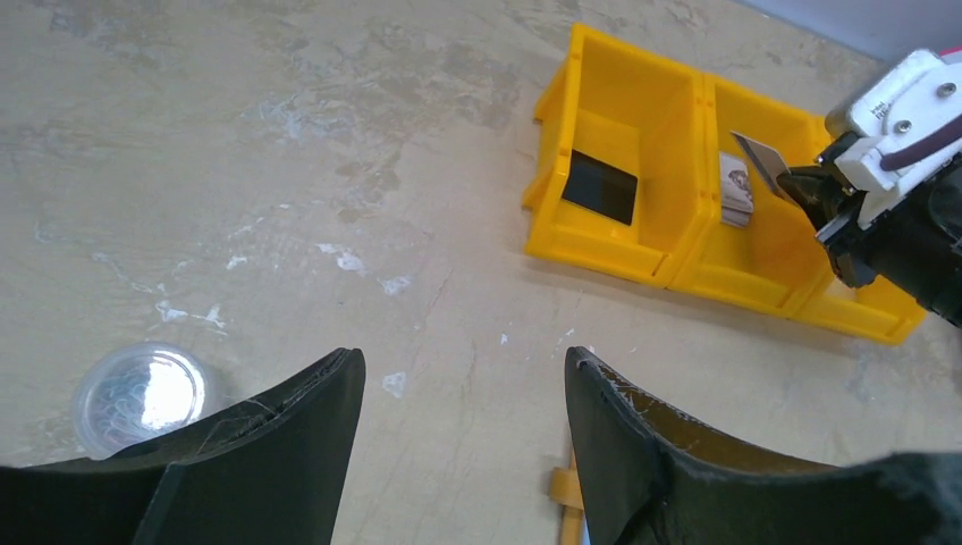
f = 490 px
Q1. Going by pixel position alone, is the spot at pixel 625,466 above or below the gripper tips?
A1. below

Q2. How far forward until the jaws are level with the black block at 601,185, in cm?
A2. 26.6 cm

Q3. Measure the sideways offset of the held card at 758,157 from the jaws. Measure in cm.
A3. 21.8 cm to the right

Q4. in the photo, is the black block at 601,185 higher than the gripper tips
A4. yes

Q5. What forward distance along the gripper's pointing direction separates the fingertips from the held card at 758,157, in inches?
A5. 9.5 in

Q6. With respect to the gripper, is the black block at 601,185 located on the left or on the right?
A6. right

